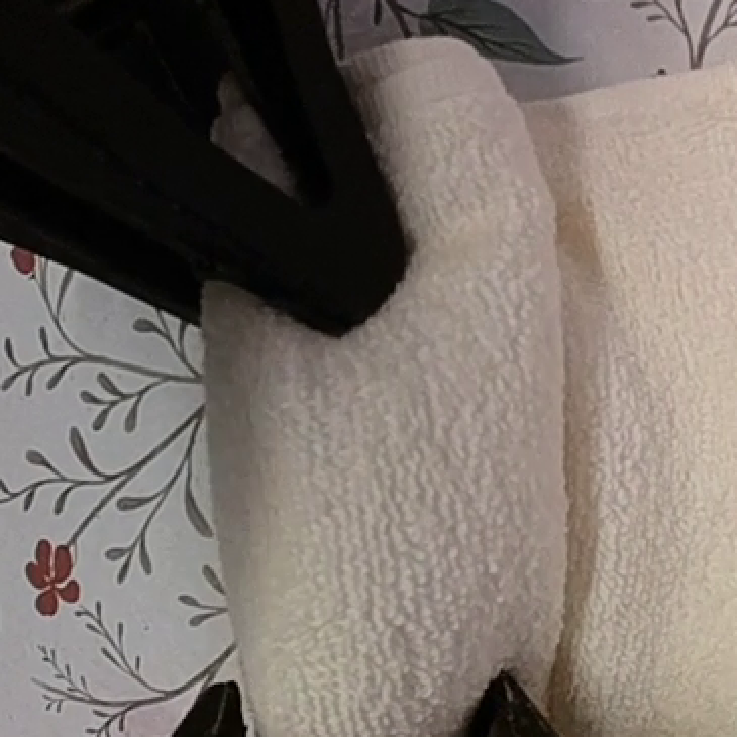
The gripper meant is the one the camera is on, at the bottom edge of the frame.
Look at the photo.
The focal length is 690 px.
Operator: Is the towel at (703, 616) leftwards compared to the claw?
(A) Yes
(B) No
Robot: (B)
